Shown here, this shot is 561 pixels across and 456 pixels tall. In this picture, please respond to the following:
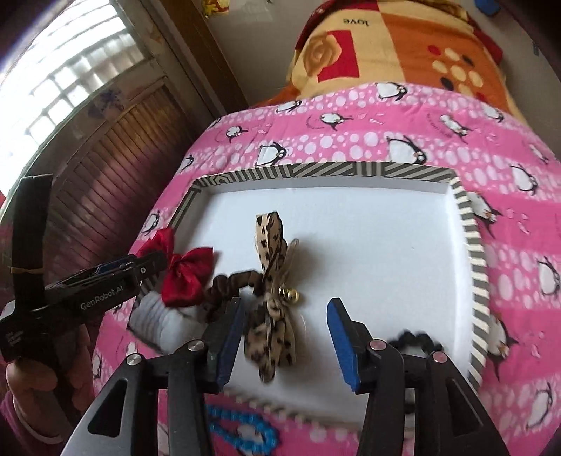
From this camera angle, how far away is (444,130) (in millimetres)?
204

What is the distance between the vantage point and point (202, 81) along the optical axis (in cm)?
48.3

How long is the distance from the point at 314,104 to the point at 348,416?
0.43m

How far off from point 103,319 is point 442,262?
0.48 meters

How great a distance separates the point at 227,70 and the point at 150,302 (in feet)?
2.42

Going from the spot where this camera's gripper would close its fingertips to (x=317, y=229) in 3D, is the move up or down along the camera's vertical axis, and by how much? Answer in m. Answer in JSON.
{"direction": "up", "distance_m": 0.056}

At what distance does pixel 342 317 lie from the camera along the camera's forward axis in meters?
0.10

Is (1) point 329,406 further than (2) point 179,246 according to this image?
No

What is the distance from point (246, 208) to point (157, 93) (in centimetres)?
47.2

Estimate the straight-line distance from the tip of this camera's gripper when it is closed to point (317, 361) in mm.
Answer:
64

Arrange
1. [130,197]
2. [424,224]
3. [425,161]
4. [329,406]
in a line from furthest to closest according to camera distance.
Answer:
1. [130,197]
2. [425,161]
3. [424,224]
4. [329,406]

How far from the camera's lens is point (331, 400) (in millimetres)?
134

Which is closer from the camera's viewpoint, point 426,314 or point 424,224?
point 426,314

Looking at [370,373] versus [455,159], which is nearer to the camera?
[370,373]

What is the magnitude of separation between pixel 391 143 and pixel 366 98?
0.377 ft

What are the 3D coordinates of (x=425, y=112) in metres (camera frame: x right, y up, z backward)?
(0.213, 0.203, -0.220)

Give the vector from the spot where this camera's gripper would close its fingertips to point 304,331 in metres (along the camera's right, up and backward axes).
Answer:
(0.017, -0.032, -0.041)

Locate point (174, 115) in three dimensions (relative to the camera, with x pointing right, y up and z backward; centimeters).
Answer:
(-30.0, 37.2, -46.2)

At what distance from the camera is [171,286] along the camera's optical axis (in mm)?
198

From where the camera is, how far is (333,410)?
0.13 metres

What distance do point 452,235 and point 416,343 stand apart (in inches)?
4.39

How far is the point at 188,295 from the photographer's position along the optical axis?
0.20 m

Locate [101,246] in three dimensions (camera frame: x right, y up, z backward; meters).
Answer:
(-0.404, 0.005, -0.357)

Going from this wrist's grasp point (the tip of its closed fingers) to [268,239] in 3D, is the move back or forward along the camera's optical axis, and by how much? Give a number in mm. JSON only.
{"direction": "forward", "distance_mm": 48}

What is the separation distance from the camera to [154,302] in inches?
7.42

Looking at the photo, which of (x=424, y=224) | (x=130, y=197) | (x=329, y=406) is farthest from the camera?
(x=130, y=197)

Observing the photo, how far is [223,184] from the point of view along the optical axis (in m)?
0.28
